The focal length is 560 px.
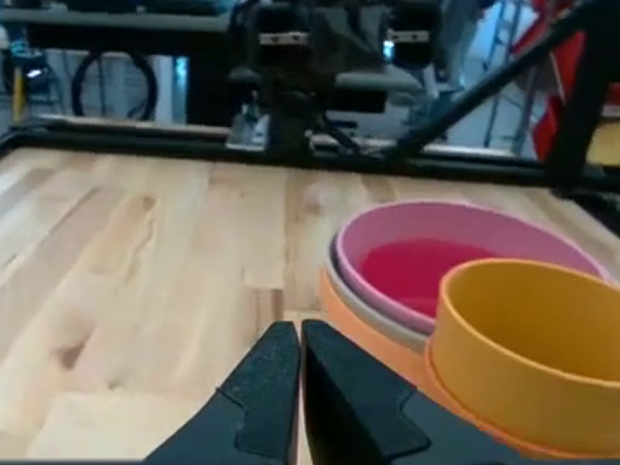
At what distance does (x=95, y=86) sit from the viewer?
5.557 feet

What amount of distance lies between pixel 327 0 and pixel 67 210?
335mm

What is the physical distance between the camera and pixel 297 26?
1.816 ft

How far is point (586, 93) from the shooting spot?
723 millimetres

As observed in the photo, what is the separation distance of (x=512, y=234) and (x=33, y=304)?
13.37 inches

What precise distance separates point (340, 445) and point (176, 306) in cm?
35.2

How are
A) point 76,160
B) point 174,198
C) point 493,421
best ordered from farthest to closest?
point 76,160 > point 174,198 > point 493,421

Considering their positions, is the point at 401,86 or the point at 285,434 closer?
the point at 285,434

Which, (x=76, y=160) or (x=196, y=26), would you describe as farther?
(x=196, y=26)

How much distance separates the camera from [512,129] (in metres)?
3.359

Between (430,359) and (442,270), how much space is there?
0.184 metres

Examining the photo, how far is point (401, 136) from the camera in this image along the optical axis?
2.492 ft

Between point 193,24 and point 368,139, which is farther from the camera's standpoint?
point 193,24

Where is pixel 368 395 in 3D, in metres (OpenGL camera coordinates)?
(0.007, -0.021, -0.073)

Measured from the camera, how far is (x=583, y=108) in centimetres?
73.0

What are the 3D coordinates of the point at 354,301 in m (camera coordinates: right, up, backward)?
(0.022, -0.036, -0.294)

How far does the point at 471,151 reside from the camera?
2.773 feet

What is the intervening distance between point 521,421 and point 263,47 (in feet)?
1.479

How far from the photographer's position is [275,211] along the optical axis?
599 mm

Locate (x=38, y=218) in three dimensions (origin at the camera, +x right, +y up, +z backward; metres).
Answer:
(-0.267, 0.014, -0.522)

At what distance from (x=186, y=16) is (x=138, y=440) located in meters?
0.959

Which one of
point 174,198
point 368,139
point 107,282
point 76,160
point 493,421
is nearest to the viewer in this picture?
point 493,421

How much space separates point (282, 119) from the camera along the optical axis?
0.723 meters
